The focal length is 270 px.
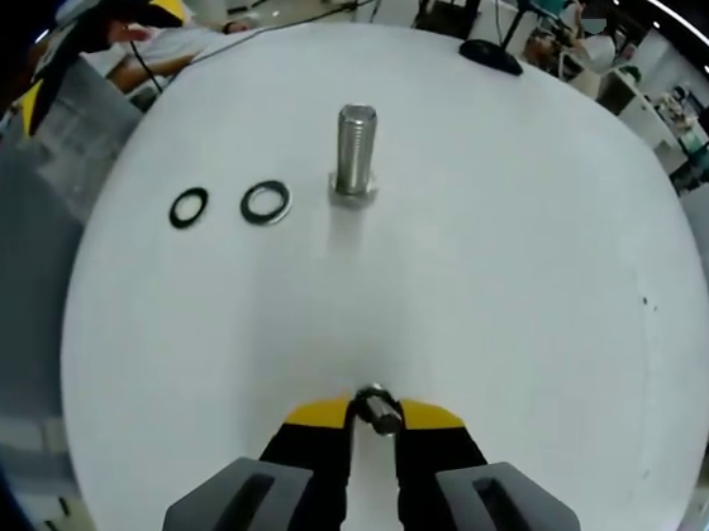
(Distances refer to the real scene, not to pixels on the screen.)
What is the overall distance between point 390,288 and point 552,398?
137mm

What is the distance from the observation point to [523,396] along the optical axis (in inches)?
5.08

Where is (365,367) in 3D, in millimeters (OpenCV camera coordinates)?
(5, 54, 134)

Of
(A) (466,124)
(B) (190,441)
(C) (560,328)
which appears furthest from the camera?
(A) (466,124)

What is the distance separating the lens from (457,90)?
23.7cm

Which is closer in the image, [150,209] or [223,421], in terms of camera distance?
[223,421]

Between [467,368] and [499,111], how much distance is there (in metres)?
0.267

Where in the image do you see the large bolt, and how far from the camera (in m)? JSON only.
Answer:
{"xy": [356, 152], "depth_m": 0.130}

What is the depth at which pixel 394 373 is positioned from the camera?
0.134m

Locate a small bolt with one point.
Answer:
(380, 412)

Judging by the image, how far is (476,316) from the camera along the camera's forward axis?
0.147 m

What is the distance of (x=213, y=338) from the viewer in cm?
13.5

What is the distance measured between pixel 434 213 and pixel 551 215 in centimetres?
11.4

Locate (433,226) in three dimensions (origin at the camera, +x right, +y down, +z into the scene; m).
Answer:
(0.051, -0.025, 0.167)

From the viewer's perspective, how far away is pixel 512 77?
279mm

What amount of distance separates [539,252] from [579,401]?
0.393ft

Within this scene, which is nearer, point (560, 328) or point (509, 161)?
point (560, 328)

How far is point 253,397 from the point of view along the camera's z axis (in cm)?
12.5

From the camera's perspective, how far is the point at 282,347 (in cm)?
13.6
